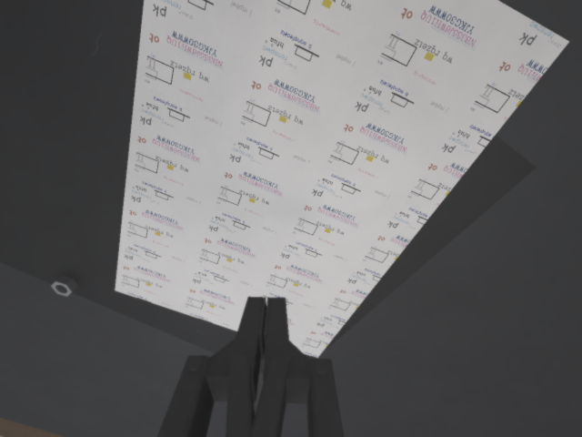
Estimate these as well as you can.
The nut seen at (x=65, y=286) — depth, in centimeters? ~24.0 centimeters.
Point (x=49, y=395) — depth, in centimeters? ~36.2 centimeters.
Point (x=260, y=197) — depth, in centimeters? ~19.0 centimeters.
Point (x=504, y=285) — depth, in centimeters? ~21.3 centimeters.
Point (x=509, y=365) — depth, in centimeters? ~26.0 centimeters.
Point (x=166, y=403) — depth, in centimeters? ~34.8 centimeters.
